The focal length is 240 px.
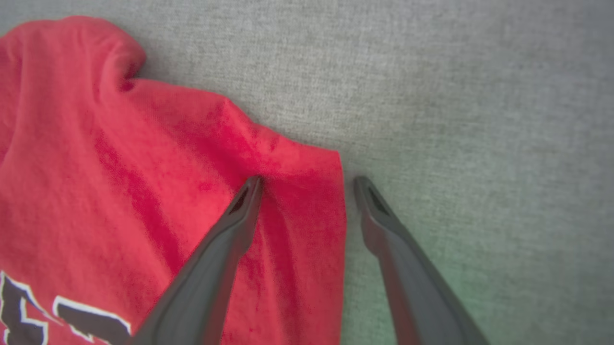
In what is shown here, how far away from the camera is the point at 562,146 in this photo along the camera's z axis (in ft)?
0.26

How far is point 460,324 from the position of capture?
0.173 feet

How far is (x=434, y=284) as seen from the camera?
61 mm

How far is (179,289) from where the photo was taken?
0.06 metres

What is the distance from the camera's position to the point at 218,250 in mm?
71

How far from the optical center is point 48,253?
0.484ft

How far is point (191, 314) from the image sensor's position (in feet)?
0.18
